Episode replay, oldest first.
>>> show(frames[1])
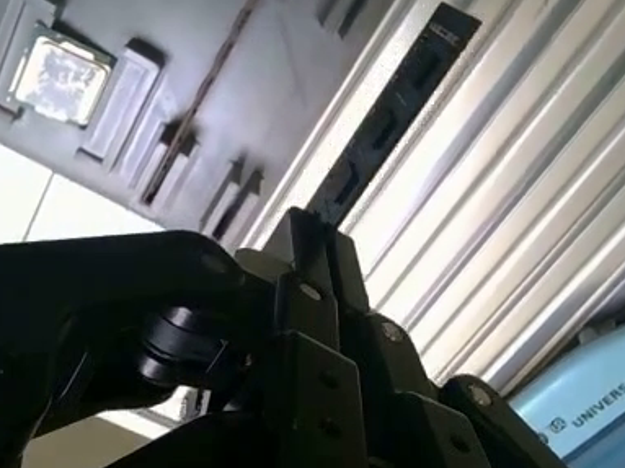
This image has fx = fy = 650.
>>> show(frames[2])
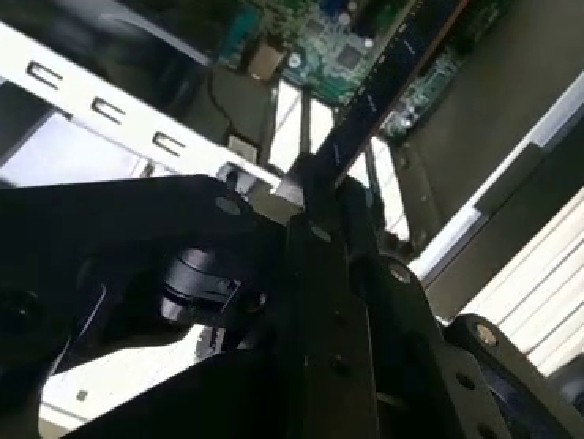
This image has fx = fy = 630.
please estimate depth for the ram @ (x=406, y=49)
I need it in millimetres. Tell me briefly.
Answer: From the viewpoint of this photo, the ram @ (x=406, y=49) is 144 millimeters away.
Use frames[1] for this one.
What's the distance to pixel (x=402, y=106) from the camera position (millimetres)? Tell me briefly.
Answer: The camera is separated from pixel (x=402, y=106) by 145 millimeters.
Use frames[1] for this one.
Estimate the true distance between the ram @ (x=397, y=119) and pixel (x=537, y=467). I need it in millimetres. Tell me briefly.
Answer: The actual distance between the ram @ (x=397, y=119) and pixel (x=537, y=467) is close to 79 millimeters.
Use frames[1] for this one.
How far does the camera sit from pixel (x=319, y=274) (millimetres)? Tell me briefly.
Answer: From where the picture was taken, pixel (x=319, y=274) is about 126 millimeters away.
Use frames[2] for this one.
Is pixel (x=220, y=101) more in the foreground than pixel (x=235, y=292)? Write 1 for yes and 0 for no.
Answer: 0
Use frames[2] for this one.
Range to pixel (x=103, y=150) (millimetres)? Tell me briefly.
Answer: Measured from the camera, pixel (x=103, y=150) is 393 millimeters away.
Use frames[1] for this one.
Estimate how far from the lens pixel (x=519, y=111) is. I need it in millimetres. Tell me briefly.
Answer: Pixel (x=519, y=111) appears at a camera distance of 310 millimeters.
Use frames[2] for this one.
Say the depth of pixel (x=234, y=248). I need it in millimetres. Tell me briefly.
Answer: In camera coordinates, pixel (x=234, y=248) has a depth of 105 millimeters.
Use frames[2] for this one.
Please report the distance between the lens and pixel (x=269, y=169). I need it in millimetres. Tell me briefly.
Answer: The z-distance from the camera to pixel (x=269, y=169) is 220 millimeters.
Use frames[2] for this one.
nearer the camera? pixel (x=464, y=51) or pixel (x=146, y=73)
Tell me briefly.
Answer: Of pixel (x=146, y=73) and pixel (x=464, y=51), the one nearer the lens is pixel (x=146, y=73).
